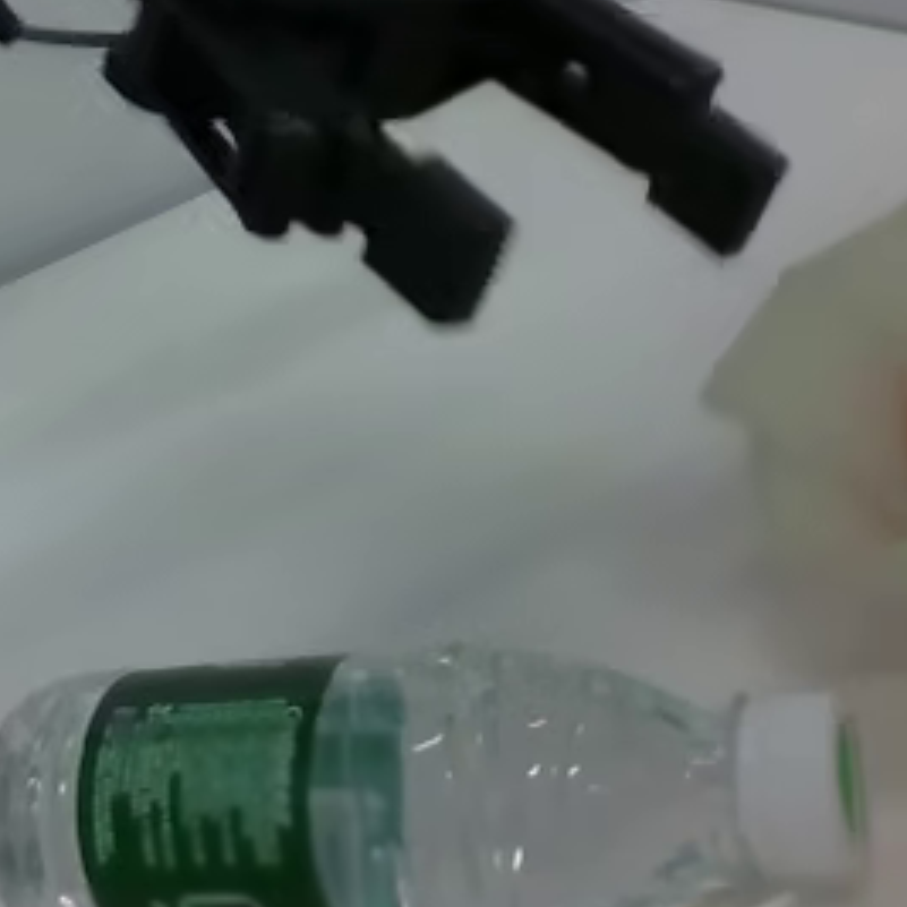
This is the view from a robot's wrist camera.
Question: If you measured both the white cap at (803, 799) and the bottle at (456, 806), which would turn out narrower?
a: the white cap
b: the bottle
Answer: a

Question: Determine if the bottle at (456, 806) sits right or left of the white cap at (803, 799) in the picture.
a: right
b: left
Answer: b

